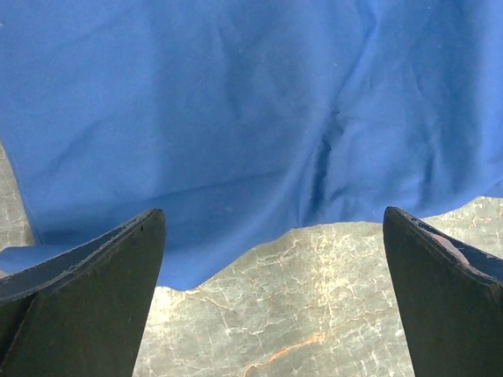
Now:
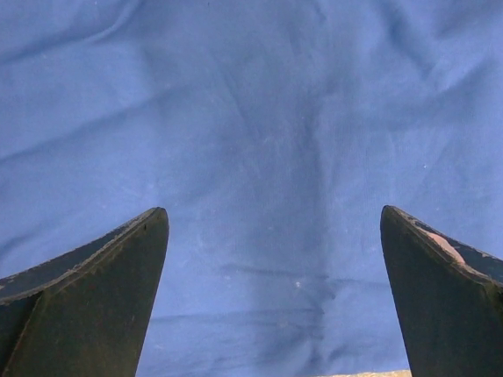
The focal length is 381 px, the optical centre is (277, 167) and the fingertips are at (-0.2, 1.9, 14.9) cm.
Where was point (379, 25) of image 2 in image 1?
out of view
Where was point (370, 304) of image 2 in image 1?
[374, 143]
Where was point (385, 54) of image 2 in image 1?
out of view
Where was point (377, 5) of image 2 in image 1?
out of view
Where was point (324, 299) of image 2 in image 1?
[333, 134]
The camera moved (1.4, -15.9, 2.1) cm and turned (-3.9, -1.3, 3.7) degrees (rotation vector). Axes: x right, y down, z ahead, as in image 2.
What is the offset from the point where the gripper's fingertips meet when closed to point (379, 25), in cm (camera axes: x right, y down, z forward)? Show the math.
Match in image 1: out of view, so can't triangulate
Depth by eye ≈ 26.1 cm
Right of the camera = (x - centre x) · depth / focal length = (379 - 277) · 26.1 / 381 = 7.0 cm
Down from the camera = (y - centre y) · depth / focal length = (25 - 167) · 26.1 / 381 = -9.7 cm
From the fingertips = (right, down, depth) - fingertips = (7.0, -9.7, 26.1) - (-0.2, 1.9, 14.9) = (7.2, -11.6, 11.2) cm
Between the fingers? no
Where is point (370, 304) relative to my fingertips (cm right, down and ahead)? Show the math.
Match in image 1: (374, 143)
Lens distortion: small
With the camera's turn undone = (374, 143) rotated by (3.9, 1.3, -3.7) degrees = (381, 110)
Shift in y = 110 - 304 = -194 px
Pixels from centre = 110 - 167 = -57 px
Depth = (focal length · move down - pixels from centre · move ahead) / shift = (381 · (-15.9) - (-57) · 2.1) / (-194) = (-6057.9 - (-119.7)) / (-194) = -5938.2 / (-194) = 30.6 cm
Right of the camera = (x - centre x) · depth / focal length = (370 - 277) · 30.6 / 381 = 7.5 cm
Down from the camera = (y - centre y) · depth / focal length = (304 - 167) · 30.6 / 381 = 11.0 cm
From the fingertips = (right, down, depth) - fingertips = (7.5, 11.0, 30.6) - (-0.2, 1.9, 14.9) = (7.7, 9.1, 15.7) cm
Between the fingers? no
